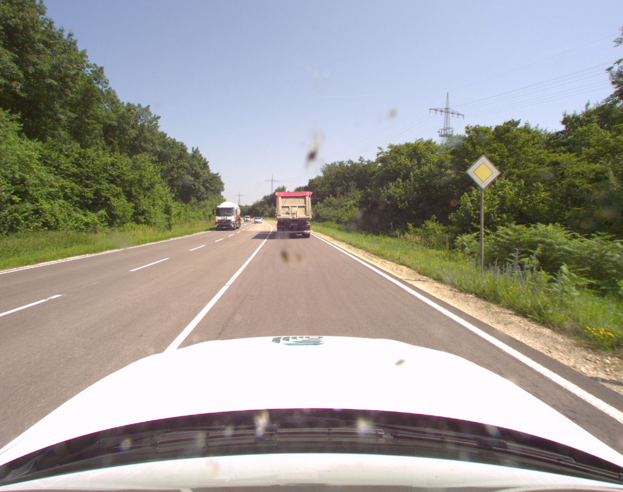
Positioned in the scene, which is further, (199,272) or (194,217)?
(194,217)

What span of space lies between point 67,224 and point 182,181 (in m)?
46.2

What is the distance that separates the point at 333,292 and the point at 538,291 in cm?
359

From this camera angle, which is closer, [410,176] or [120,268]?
[120,268]

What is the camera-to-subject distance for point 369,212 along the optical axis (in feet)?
119

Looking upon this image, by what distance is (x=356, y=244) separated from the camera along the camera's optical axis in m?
17.4

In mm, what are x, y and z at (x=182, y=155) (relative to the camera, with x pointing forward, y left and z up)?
(61396, 26217, 18071)

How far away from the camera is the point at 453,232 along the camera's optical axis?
52.8 ft

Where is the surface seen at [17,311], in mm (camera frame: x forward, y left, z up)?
(5155, 4954, -1085)

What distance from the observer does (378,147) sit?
3267cm

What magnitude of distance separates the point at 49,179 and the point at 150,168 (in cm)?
1205

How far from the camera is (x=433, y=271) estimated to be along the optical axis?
27.9 feet

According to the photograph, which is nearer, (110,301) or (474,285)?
(110,301)

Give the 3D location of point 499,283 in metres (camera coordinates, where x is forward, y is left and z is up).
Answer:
(6.37, -3.56, -0.68)

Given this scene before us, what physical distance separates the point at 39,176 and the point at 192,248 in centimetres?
990

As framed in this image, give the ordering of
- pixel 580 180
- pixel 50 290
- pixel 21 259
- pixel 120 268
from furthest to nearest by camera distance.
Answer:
pixel 580 180 > pixel 21 259 > pixel 120 268 > pixel 50 290

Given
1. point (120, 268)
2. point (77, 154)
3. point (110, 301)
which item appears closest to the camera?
point (110, 301)

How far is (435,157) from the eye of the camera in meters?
28.0

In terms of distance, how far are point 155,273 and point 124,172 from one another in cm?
1992

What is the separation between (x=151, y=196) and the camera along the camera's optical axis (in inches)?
1188

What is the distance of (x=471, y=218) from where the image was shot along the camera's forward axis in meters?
15.2

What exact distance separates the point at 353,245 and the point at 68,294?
13432 millimetres

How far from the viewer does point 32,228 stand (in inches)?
644
